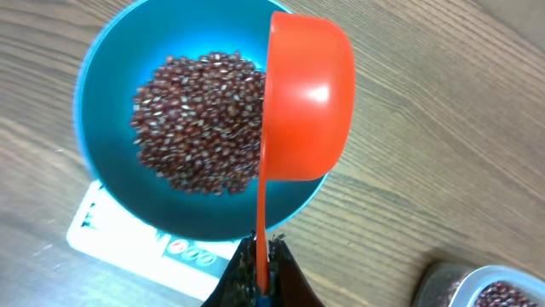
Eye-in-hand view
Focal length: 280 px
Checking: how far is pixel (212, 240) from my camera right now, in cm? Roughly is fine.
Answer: Roughly 17 cm from the viewpoint.
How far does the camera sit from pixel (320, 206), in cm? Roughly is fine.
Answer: Pixel (320, 206) sits about 29 cm away.
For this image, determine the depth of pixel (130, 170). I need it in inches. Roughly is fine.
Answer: Approximately 8 in.
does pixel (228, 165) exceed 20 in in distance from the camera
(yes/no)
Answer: No.
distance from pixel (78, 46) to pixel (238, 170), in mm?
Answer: approx 192 mm
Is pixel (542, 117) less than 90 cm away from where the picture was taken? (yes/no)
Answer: Yes.
